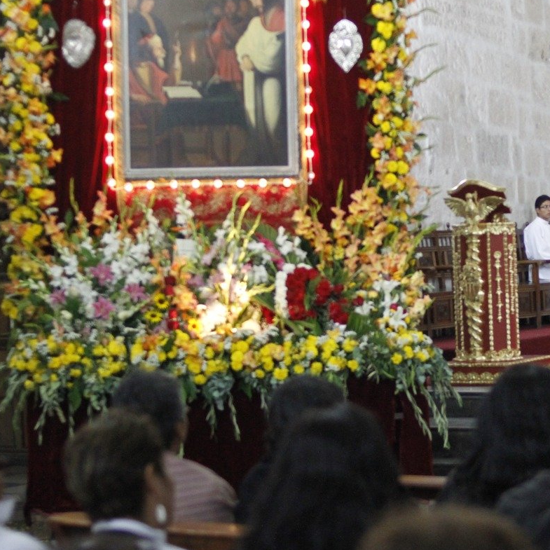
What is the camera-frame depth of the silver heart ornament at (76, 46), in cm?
743.0
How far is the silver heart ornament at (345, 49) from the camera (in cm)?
761.3
